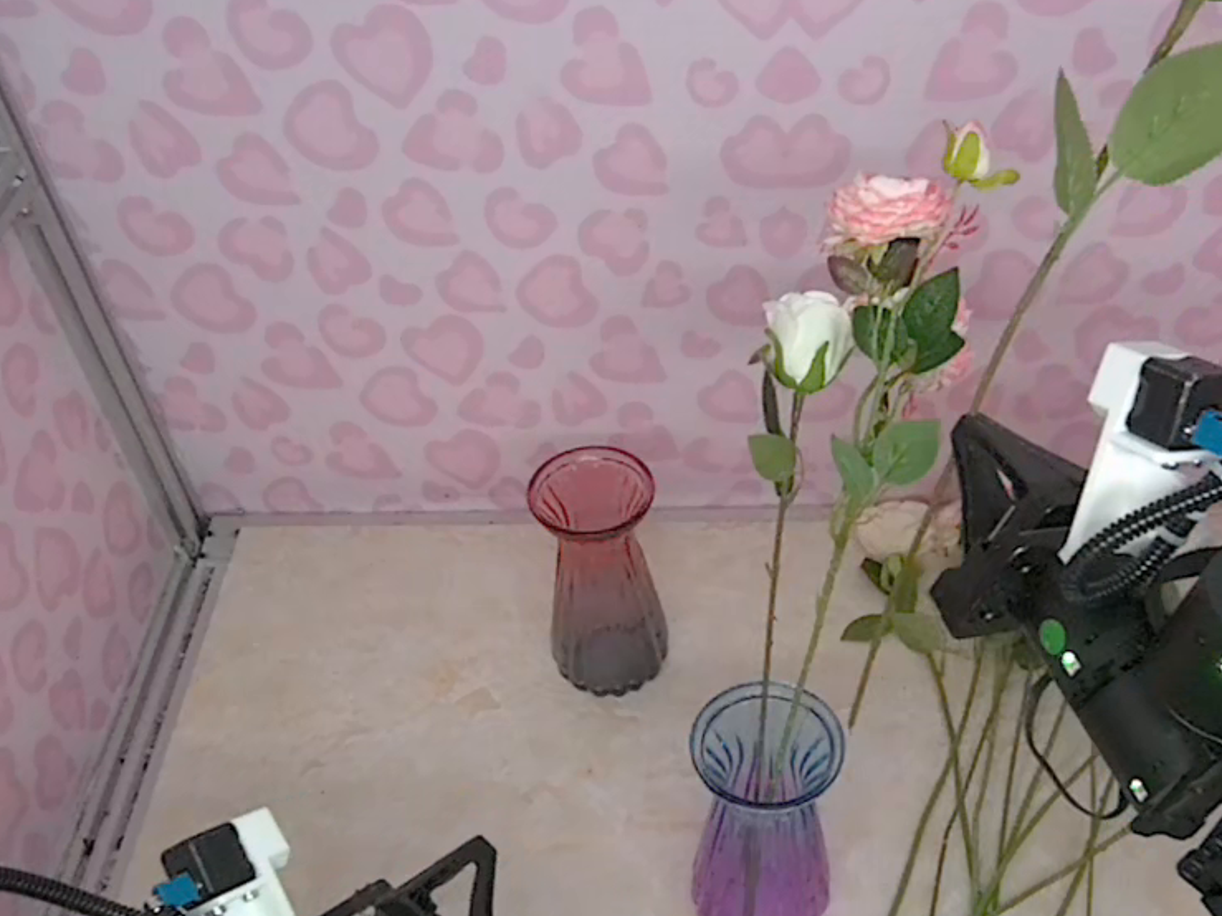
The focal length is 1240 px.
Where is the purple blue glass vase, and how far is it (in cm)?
(763, 753), 85.3 cm
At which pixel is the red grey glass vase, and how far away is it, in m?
(596, 498), 0.995 m
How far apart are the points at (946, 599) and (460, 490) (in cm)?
79.6
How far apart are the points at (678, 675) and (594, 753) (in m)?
0.109
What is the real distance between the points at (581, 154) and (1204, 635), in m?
0.721
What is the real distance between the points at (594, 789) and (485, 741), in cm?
11.0
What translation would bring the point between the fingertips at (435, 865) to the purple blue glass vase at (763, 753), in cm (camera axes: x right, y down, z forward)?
18.7, -4.4, 17.0
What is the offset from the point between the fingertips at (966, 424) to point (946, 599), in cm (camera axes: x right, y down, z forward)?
-1.8, 8.6, -4.7
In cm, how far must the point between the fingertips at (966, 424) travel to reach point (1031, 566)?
10.5
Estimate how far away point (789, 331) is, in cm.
73.8
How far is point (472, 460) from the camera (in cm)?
122.5
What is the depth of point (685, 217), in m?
1.037
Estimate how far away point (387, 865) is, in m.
0.994
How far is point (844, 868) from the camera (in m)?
0.981
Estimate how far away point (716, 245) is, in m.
1.052
